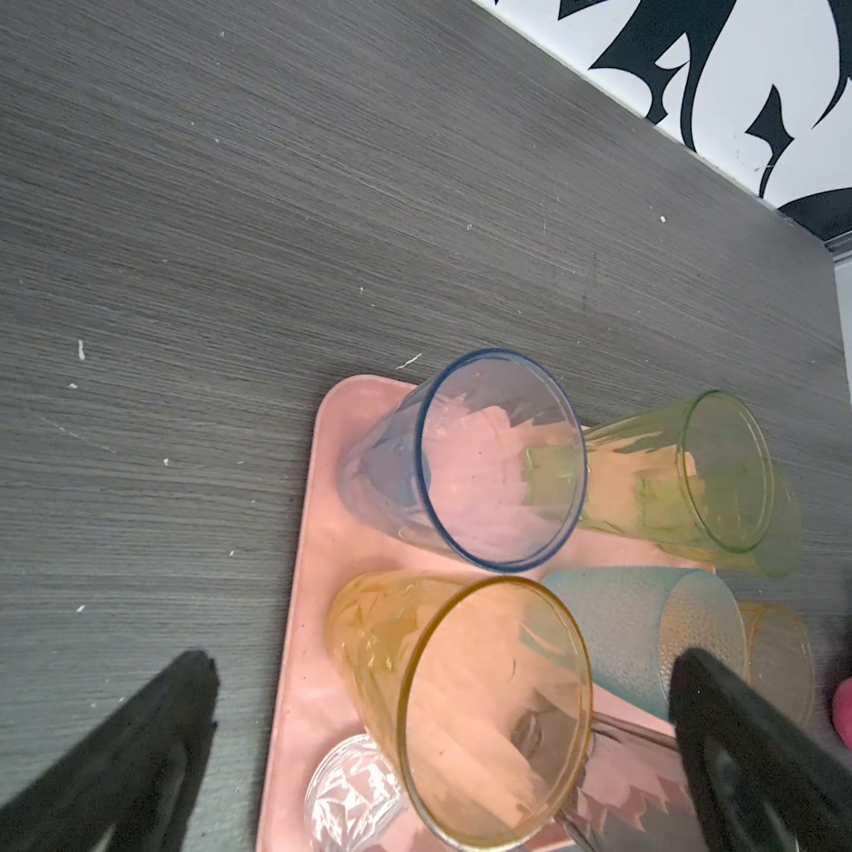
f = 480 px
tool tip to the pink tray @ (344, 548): 20.7 cm
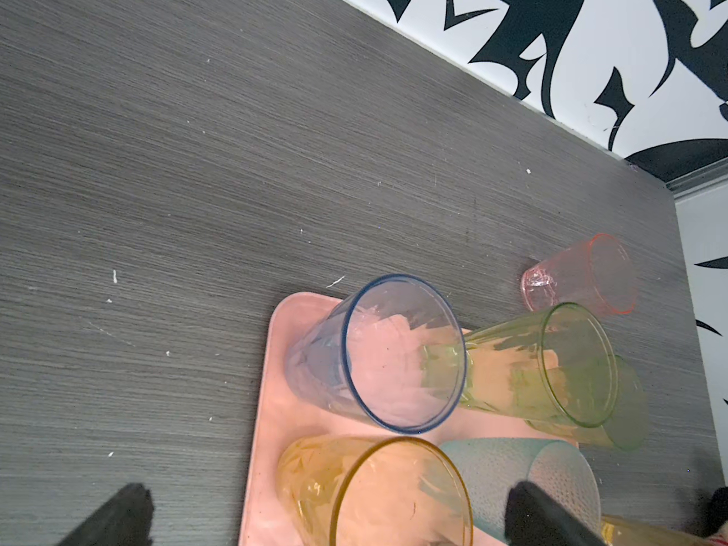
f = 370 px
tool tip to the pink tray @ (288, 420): 22.6 cm
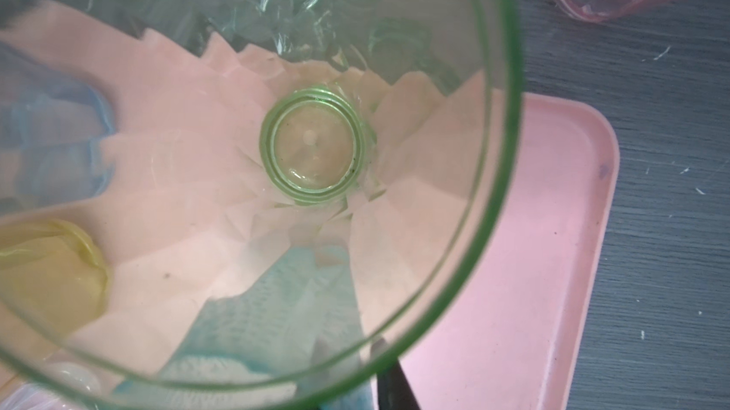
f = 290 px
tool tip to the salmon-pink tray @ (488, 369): 14.8 cm
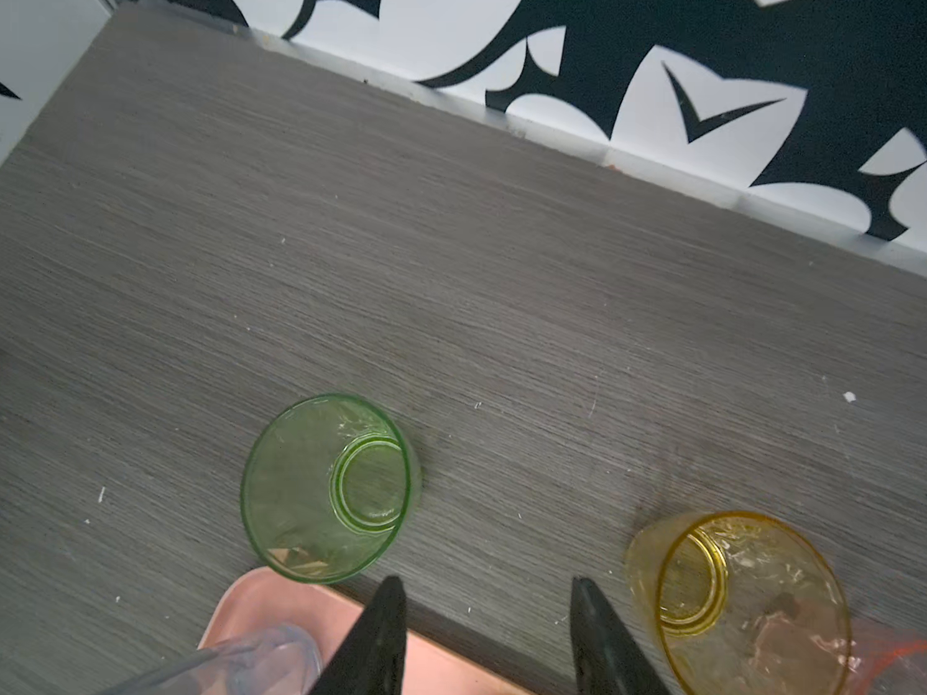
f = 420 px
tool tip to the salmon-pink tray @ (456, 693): 21.6 cm
